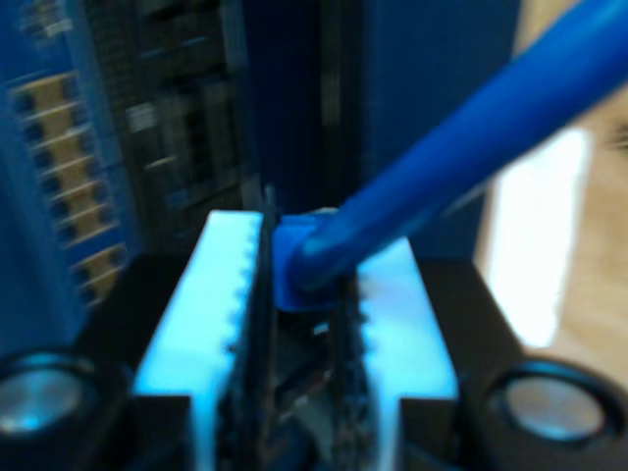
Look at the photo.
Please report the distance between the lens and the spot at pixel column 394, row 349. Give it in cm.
7.1cm.
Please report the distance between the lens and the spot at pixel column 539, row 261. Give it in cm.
38.5cm.
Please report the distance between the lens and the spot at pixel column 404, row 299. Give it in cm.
8.1cm.
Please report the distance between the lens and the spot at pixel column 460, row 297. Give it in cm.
8.3cm.
